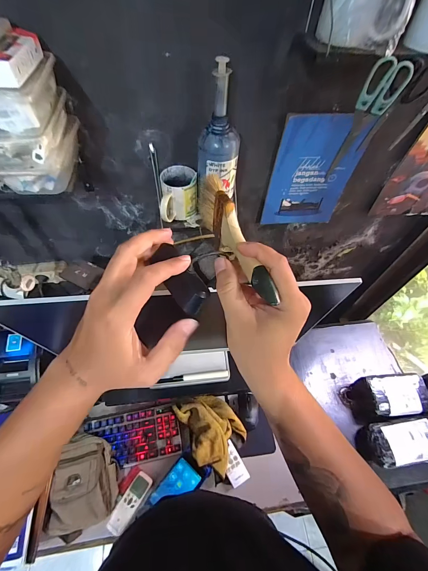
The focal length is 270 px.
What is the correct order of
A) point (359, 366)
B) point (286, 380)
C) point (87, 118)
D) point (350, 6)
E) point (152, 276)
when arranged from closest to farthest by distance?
1. point (152, 276)
2. point (286, 380)
3. point (350, 6)
4. point (87, 118)
5. point (359, 366)

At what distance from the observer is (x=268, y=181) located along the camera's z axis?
687 mm

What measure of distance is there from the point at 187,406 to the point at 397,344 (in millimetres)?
1592

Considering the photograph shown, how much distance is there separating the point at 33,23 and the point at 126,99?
0.958ft

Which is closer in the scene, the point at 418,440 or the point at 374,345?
the point at 418,440

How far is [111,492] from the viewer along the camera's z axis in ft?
2.150

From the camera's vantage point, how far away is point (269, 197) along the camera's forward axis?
71.9 centimetres

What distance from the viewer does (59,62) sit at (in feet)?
1.429

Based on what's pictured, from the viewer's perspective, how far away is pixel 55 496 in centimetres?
63.0

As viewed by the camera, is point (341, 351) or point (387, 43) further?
point (341, 351)

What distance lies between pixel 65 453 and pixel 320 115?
0.978 metres

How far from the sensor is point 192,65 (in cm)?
47.2

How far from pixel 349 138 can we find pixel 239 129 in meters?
0.218

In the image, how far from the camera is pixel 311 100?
21.61 inches

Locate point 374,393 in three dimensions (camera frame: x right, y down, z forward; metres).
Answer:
(0.495, 0.333, 0.831)

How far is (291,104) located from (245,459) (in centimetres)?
85.8

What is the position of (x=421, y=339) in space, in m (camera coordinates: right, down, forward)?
(1.342, 0.350, 1.746)

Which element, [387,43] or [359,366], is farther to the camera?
[359,366]

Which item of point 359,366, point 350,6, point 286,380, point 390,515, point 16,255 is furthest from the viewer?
point 359,366

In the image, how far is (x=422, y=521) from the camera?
1.411 m

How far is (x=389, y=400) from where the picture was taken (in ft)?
2.699

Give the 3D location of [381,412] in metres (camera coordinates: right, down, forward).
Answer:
(0.498, 0.378, 0.801)

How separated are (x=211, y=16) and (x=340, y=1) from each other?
18.7 cm
